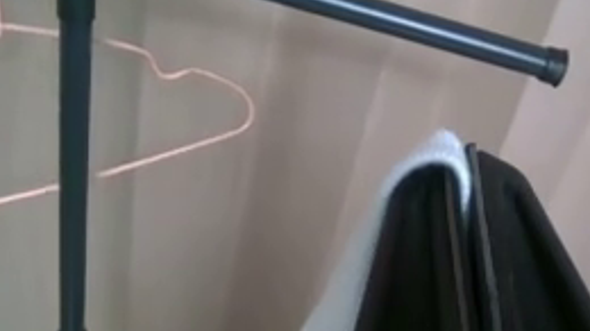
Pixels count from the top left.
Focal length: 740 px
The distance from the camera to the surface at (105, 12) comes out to 0.779 m.
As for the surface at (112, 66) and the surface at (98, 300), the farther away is the surface at (98, 300).
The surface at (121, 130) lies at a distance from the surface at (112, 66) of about 0.075 m.
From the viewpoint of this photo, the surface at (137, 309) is 1.001 m away.
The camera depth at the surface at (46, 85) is 0.869 m.
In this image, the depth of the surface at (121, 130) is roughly 0.859 m.
